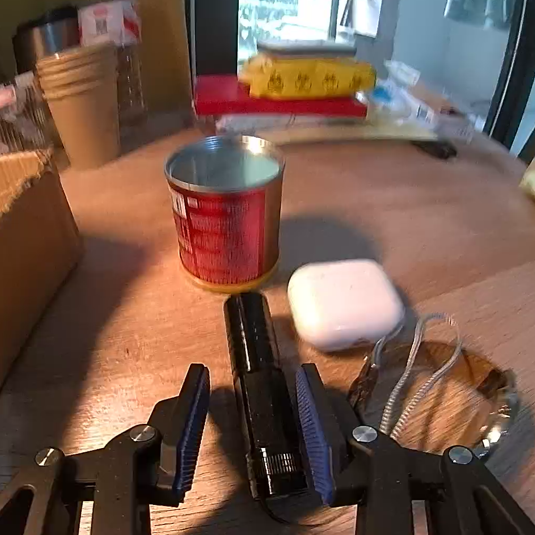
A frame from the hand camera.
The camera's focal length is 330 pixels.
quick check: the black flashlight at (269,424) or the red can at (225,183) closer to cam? black flashlight
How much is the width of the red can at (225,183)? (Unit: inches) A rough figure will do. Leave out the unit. 2
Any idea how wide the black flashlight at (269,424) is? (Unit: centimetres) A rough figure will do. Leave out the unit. 2
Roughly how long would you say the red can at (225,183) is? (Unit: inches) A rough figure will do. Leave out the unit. 3
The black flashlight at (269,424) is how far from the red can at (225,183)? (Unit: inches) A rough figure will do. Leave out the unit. 4
